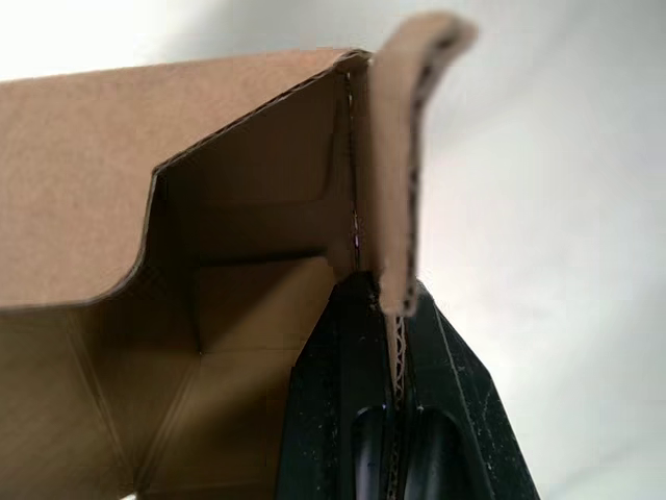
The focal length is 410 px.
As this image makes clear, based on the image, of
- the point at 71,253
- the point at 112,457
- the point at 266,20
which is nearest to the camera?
the point at 71,253

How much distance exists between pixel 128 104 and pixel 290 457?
0.168 ft

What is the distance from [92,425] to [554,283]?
19.3 cm

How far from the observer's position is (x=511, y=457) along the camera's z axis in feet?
0.185

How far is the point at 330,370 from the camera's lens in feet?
0.214

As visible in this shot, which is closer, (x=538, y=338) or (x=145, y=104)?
(x=145, y=104)

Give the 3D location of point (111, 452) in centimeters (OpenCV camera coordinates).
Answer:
(-6.4, 5.8, 11.6)

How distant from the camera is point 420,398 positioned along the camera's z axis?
0.060 metres

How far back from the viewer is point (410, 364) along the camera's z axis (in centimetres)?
6.5

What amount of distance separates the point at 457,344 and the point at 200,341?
0.371 ft

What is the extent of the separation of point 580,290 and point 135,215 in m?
0.204

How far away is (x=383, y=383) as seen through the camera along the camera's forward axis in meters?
0.062

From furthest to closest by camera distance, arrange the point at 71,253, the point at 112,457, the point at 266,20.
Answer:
1. the point at 266,20
2. the point at 112,457
3. the point at 71,253

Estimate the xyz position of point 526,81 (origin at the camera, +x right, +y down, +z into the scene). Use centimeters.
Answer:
(8.5, -7.4, 18.0)

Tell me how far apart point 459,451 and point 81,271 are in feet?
0.181

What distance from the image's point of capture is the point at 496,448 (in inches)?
2.25

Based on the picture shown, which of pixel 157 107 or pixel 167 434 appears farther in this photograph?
pixel 167 434

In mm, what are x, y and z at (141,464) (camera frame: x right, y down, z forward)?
(-58, 65, 123)

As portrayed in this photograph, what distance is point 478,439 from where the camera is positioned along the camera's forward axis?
0.189 ft

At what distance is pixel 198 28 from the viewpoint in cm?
17.7

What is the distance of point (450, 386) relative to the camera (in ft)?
0.205

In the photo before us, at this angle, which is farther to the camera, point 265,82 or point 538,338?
point 538,338
